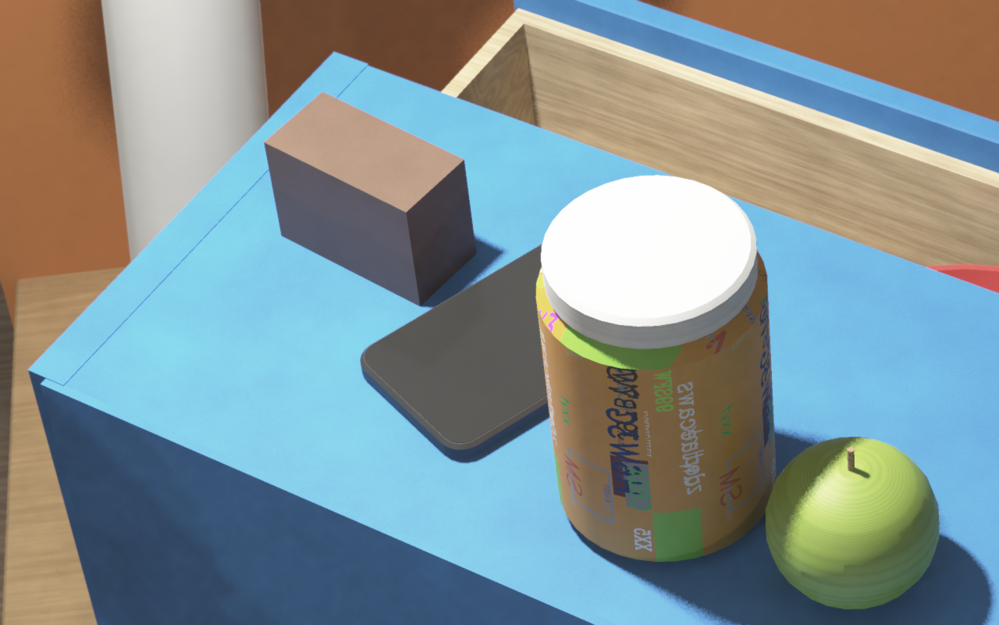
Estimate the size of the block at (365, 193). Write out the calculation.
Real size ≈ 9.5 cm
Edge pixels: (264, 142), (475, 250)
Size in the image = √((475 - 264)² + (250 - 142)²) = 237 px
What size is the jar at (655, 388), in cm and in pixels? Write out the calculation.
Real size ≈ 14.3 cm
Edge pixels: (646, 175), (664, 561)
Size in the image = √((664 - 646)² + (561 - 175)²) = 386 px
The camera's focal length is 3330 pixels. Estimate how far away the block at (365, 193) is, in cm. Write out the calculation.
Depth = focal length · real size / size in the image = 3330 · 9.5 / 237 = 133.5 cm
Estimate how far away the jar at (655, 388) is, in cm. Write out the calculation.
Depth = focal length · real size / size in the image = 3330 · 14.3 / 386 = 123.4 cm
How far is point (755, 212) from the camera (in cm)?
135.0
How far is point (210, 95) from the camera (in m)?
1.70
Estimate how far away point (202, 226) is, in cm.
137.3
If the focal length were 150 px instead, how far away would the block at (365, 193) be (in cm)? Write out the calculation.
Depth = focal length · real size / size in the image = 150 · 9.5 / 237 = 6.0 cm
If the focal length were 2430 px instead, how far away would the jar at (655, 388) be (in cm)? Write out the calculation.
Depth = focal length · real size / size in the image = 2430 · 14.3 / 386 = 90.0 cm
